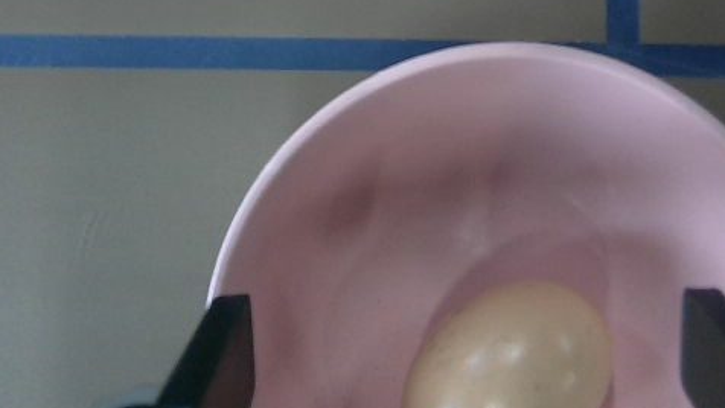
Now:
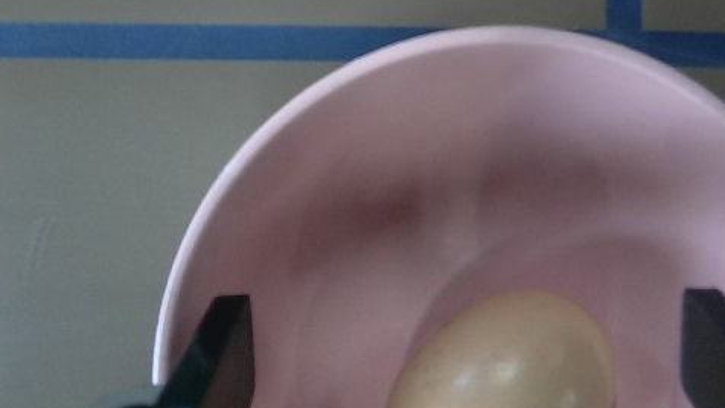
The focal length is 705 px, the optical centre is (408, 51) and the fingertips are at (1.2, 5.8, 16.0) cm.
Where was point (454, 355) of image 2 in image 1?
[465, 338]
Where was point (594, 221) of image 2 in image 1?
[596, 218]
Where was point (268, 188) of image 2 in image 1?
[300, 185]
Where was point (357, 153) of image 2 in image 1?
[378, 153]
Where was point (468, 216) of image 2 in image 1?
[481, 212]
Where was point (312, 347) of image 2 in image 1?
[338, 333]
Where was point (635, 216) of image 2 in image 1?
[633, 215]
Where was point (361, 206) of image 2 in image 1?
[384, 203]
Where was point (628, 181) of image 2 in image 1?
[626, 183]
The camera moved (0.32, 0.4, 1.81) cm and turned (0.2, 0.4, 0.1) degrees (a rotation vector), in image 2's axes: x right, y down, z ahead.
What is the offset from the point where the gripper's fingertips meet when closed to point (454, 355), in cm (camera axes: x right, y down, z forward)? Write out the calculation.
Same point in image 1: (465, 338)
Lens distortion: small
Corrected for the turn = (465, 338) rotated by (-0.2, -0.4, -0.1) degrees = (461, 341)
Disparity in y = 341 - 355 = -14 px
Pixels from centre = 341 - 51 = 290 px
Depth = (focal length * move down - pixels from centre * move ahead) / disparity = (705 * 0.4 - 290 * 1.81) / (-14) = (282 - 524.9) / (-14) = -242.9 / (-14) = 17.4 cm
Right of the camera = (x - centre x) * depth / focal length = (454 - 408) * 17.4 / 705 = 1.1 cm
Down from the camera = (y - centre y) * depth / focal length = (355 - 51) * 17.4 / 705 = 7.5 cm
Offset = (right, down, depth) - fingertips = (1.1, 7.5, 17.4) - (1.2, 5.8, 16.0) = (-0.1, 1.7, 1.4) cm
If I closed now, would that point be between the fingertips? maybe
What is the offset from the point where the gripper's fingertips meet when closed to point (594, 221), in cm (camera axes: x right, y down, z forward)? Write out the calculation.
Same point in image 1: (596, 218)
Lens distortion: small
Corrected for the turn = (596, 218) rotated by (-0.2, -0.4, -0.1) degrees = (591, 220)
Disparity in x = 591 - 594 = -3 px, too small to triangulate
Estimated depth: about 17.8 cm
Right of the camera = (x - centre x) * depth / focal length = (594 - 408) * 17.8 / 705 = 4.7 cm
Down from the camera = (y - centre y) * depth / focal length = (221 - 51) * 17.8 / 705 = 4.3 cm
Offset = (right, down, depth) - fingertips = (4.7, 4.3, 17.8) - (1.2, 5.8, 16.0) = (3.5, -1.5, 1.8) cm
If I closed now, would that point be between the fingertips? no
